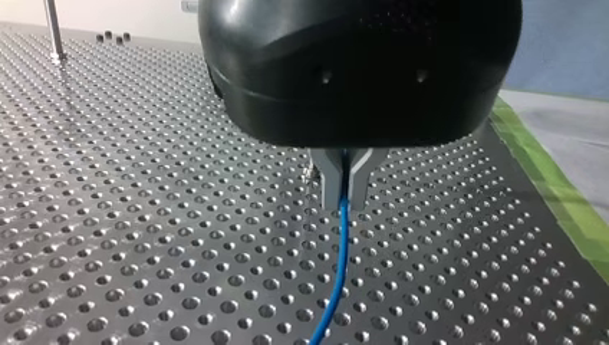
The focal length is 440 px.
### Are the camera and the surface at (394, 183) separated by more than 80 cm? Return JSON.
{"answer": false}

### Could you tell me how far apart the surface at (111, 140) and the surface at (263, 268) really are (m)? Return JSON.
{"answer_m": 0.217}

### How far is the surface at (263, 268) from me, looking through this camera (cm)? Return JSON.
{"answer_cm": 26.2}

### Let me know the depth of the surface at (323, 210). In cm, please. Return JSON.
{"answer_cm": 32.4}

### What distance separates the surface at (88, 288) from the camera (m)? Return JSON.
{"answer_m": 0.234}

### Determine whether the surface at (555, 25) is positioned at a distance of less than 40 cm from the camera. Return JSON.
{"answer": false}

